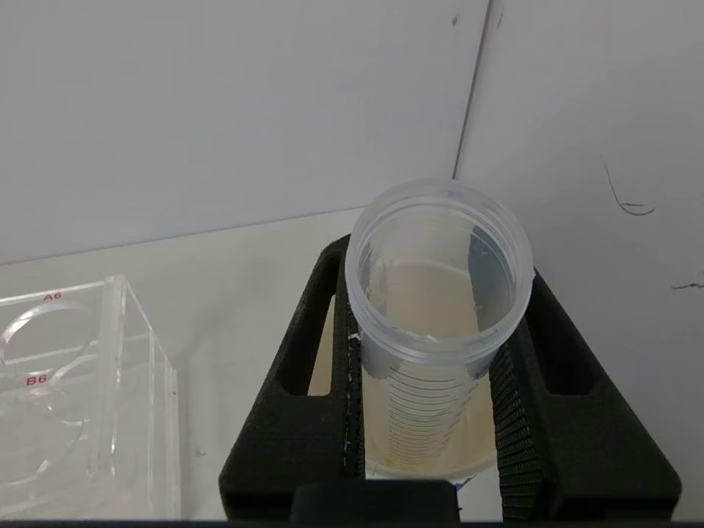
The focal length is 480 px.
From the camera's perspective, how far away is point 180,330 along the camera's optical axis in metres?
0.263

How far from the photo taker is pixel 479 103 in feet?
0.933

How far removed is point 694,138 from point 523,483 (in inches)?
5.51

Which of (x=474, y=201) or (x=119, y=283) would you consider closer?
(x=474, y=201)

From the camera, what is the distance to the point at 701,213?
0.155 metres

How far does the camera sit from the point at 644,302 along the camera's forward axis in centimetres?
18.7

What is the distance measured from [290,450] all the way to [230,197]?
249 mm

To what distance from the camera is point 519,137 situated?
0.828ft

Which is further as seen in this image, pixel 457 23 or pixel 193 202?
pixel 193 202

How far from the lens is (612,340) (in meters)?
0.209

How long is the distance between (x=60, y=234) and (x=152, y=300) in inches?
2.76

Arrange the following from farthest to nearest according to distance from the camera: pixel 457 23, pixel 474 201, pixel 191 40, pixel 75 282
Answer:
pixel 75 282, pixel 457 23, pixel 191 40, pixel 474 201

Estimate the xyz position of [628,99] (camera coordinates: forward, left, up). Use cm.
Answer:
(17.6, -10.6, 6.3)

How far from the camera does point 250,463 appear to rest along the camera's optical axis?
0.069 metres

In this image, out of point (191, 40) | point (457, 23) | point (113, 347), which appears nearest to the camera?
point (113, 347)

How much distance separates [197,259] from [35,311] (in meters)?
0.119

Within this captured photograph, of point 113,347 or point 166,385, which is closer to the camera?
point 113,347

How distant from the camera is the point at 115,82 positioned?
23.5 centimetres

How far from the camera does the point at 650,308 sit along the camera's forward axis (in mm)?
185

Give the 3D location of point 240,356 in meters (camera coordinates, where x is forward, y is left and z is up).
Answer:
(0.252, 0.058, -0.048)

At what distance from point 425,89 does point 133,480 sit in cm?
24.8

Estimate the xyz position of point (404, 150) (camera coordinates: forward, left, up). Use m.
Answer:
(0.309, -0.034, 0.073)

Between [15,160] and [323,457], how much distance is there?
0.847 ft
